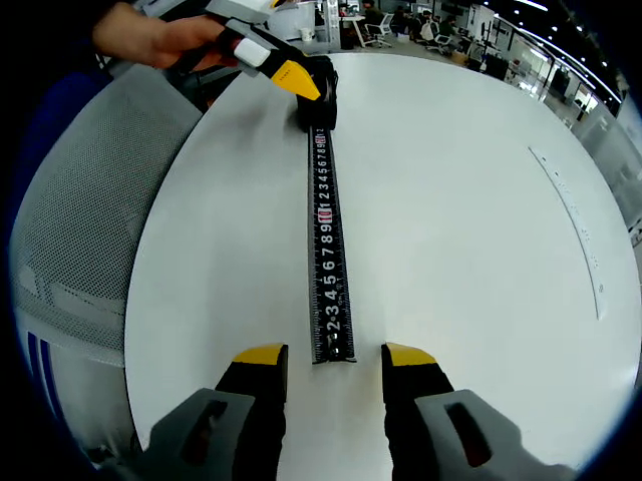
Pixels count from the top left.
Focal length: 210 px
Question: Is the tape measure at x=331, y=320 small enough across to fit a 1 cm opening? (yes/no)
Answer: no

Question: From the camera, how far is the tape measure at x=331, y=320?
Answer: roughly 11.7 cm

